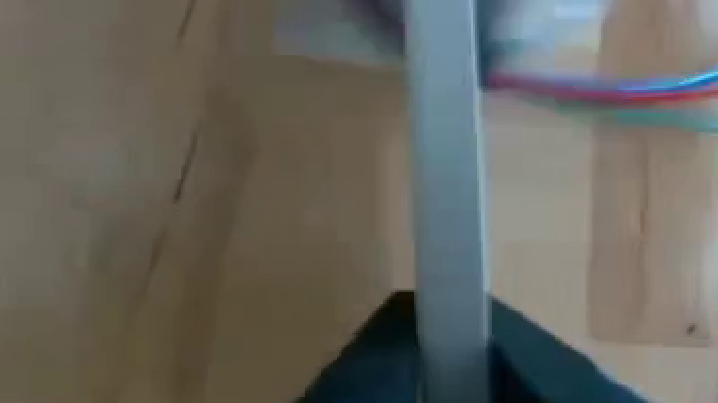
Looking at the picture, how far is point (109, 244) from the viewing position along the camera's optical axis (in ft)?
0.394

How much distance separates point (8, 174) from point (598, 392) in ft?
0.348

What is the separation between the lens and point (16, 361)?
114 mm

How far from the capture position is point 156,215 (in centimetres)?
12.3

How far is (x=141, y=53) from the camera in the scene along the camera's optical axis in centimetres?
12.4

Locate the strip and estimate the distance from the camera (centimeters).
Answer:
(440, 160), 8.1 centimeters

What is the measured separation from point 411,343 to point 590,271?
3.13 inches

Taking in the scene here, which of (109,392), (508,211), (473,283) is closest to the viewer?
(473,283)

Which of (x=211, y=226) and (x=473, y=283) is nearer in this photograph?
(x=473, y=283)

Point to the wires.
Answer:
(660, 86)

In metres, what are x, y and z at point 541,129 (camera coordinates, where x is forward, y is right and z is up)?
(0.143, 0.043, 0.017)

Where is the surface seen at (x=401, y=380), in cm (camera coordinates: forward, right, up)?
(7.0, 0.5, -2.0)

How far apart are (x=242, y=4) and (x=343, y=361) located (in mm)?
83

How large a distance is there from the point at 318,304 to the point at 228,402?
0.084ft

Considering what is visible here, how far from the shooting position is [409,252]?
13.4 centimetres

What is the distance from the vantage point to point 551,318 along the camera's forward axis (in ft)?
0.461

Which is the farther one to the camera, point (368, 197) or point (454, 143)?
point (368, 197)

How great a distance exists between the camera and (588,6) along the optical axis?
0.148 meters

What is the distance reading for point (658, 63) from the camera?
5.99 inches
